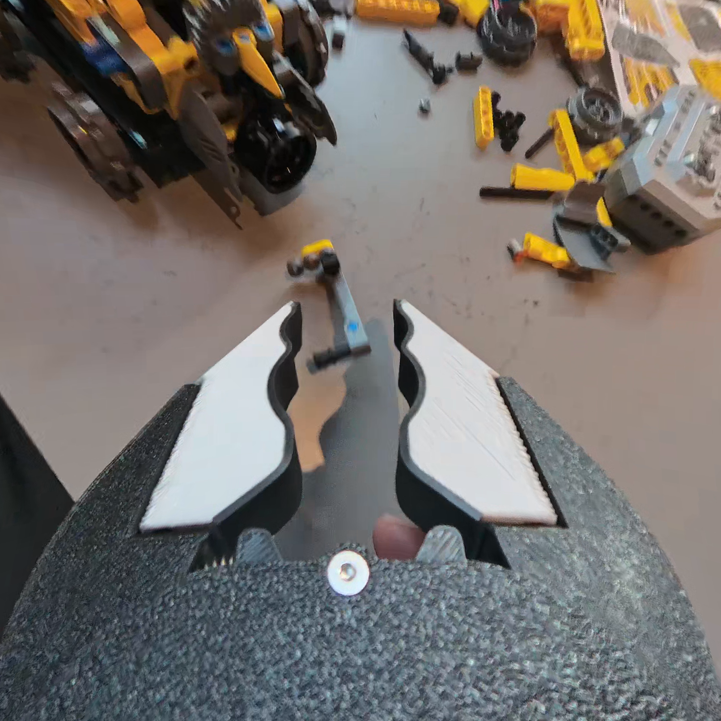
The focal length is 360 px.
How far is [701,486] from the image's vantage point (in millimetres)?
195

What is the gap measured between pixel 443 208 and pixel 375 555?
0.582ft

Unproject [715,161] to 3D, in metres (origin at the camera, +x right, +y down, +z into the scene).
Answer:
(0.197, -0.111, 0.200)

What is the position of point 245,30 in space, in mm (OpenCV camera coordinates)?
(-40, -114, 118)

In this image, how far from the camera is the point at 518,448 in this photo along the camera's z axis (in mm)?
78

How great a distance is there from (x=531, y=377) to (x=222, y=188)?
7.22 inches

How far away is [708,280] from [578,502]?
0.255 m

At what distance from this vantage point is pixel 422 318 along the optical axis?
122 millimetres

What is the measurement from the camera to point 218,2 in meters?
0.110

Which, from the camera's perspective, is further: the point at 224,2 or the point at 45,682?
the point at 224,2

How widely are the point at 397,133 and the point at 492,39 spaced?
103 mm

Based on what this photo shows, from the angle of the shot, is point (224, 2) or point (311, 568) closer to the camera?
point (311, 568)

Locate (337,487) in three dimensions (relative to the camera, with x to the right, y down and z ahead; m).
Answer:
(-0.010, 0.053, 0.156)

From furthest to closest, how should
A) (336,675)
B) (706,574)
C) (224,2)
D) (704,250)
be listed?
(704,250) > (706,574) > (224,2) > (336,675)

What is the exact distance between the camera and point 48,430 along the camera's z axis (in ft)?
0.449

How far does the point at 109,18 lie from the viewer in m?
0.117

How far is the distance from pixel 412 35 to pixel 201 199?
170mm

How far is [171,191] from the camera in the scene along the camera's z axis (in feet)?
0.549

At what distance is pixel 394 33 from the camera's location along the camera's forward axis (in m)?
0.221

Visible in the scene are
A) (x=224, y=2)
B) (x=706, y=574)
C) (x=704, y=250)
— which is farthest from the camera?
(x=704, y=250)

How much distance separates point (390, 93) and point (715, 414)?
0.860 feet

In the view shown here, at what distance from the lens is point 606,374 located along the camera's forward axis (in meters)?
0.199
